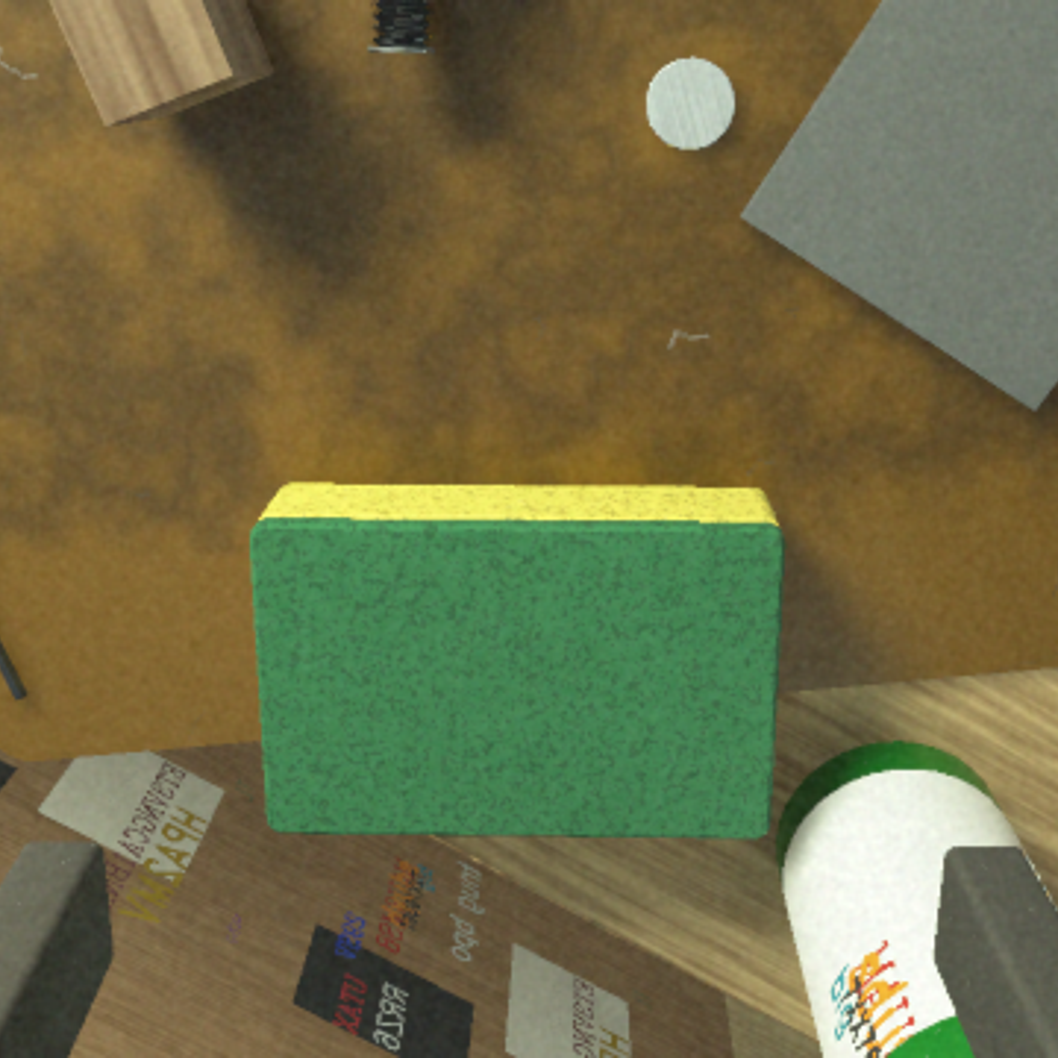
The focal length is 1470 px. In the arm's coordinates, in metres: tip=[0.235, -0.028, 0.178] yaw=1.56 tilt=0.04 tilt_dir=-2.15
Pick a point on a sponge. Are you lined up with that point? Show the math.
Sponge: at (518, 659)
Going straight down, the gripper lands at: (554, 474)
Gap right in the image ≈ -0.007 m
Gap up in the image ≈ -0.031 m
Image right, in the arm's axes = (cos(yaw), sin(yaw)) = (cos(1.56), sin(1.56)) = (0.011, 1.000)
Image up, in the arm's axes = (-sin(yaw), cos(yaw)) = (-1.000, 0.011)
Move = gap right × image right + gap up × image up = -0.007 × (0.011, 1.000) + (-0.031) × (-1.000, 0.011) = (0.031, -0.007) m
New position = tip + move = (0.235, -0.028) + (0.031, -0.007) = (0.266, -0.035) m
Distance to move = √(0.031² + (-0.007)²) = 0.032 m
Lined up (within 0.02 m)? 0.032 ≥ 0.02, so no
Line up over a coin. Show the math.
Coin: at (689, 104)
Going straight down, the gripper lands at: (554, 474)
Gap right in the image ≈ 0.027 m
Gap up in the image ≈ 0.081 m
Image right, in the arm's axes = (cos(yaw), sin(yaw)) = (cos(1.56), sin(1.56)) = (0.011, 1.000)
Image up, in the arm's axes = (-sin(yaw), cos(yaw)) = (-1.000, 0.011)
Move = gap right × image right + gap up × image up = 0.027 × (0.011, 1.000) + 0.081 × (-1.000, 0.011) = (-0.081, 0.028) m
New position = tip + move = (0.235, -0.028) + (-0.081, 0.028) = (0.154, 0.000) m
Distance to move = √((-0.081)² + 0.028²) = 0.086 m
Lined up before the move (within 0.02 m)? 0.086 ≥ 0.02, so no
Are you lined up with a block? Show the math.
Block: at (160, 54)
Going straight down, the gripper lands at: (554, 474)
Gap right in the image ≈ -0.073 m
Gap up in the image ≈ 0.090 m
Image right, in the arm's axes = (cos(yaw), sin(yaw)) = (cos(1.56), sin(1.56)) = (0.011, 1.000)
Image up, in the arm's axes = (-sin(yaw), cos(yaw)) = (-1.000, 0.011)
Move = gap right × image right + gap up × image up = -0.073 × (0.011, 1.000) + 0.090 × (-1.000, 0.011) = (-0.091, -0.072) m
New position = tip + move = (0.235, -0.028) + (-0.091, -0.072) = (0.144, -0.100) m
Distance to move = √((-0.091)² + (-0.072)²) = 0.116 m
Lined up (within 0.02 m)? 0.116 ≥ 0.02, so no
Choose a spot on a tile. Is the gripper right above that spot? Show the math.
Tile: at (1003, 171)
Going straight down, the gripper lands at: (554, 474)
Gap right in the image ≈ 0.093 m
Gap up in the image ≈ 0.069 m
Image right, in the arm's axes = (cos(yaw), sin(yaw)) = (cos(1.56), sin(1.56)) = (0.011, 1.000)
Image up, in the arm's axes = (-sin(yaw), cos(yaw)) = (-1.000, 0.011)
Move = gap right × image right + gap up × image up = 0.093 × (0.011, 1.000) + 0.069 × (-1.000, 0.011) = (-0.068, 0.094) m
New position = tip + move = (0.235, -0.028) + (-0.068, 0.094) = (0.167, 0.066) m
Distance to move = √((-0.068)² + 0.094²) = 0.116 m
Lined up (within 0.02 m)? 0.116 ≥ 0.02, so no
